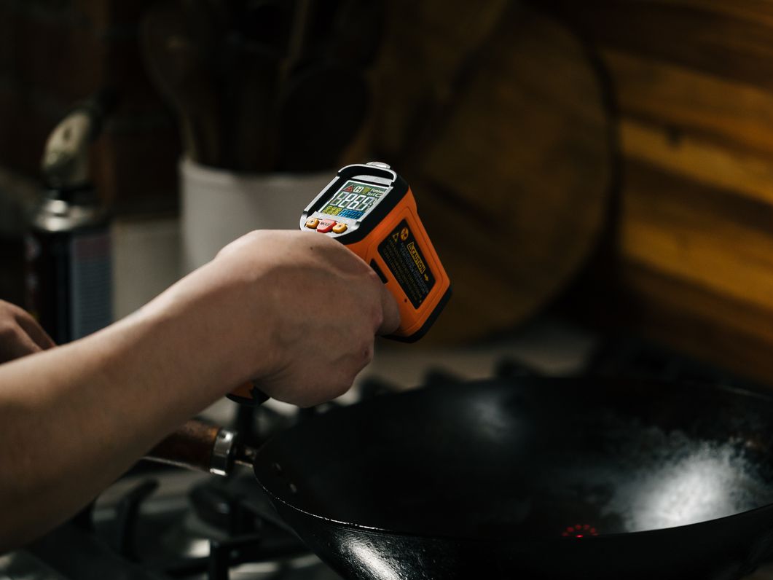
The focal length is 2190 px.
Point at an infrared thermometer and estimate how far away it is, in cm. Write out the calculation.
Position in the image: (379, 245)
Opposite edges: (371, 162), (388, 336)
Apparent size = sqrt((388 - 371)^2 + (336 - 162)^2) = 175 px
Physical size ≈ 10.2 cm
Depth = focal length * physical size / apparent size = 2190 * 10.2 / 175 = 127.6 cm
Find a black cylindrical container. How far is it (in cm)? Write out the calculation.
Position in the image: (71, 233)
Opposite edges: (67, 340), (78, 106)
Apparent size = sqrt((78 - 67)^2 + (340 - 106)^2) = 234 px
Physical size ≈ 18.2 cm
Depth = focal length * physical size / apparent size = 2190 * 18.2 / 234 = 170.3 cm
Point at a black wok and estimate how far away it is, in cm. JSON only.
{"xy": [552, 497], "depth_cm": 143.8}
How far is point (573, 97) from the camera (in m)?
1.981
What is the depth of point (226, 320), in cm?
114.9
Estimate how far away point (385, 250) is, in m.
1.247
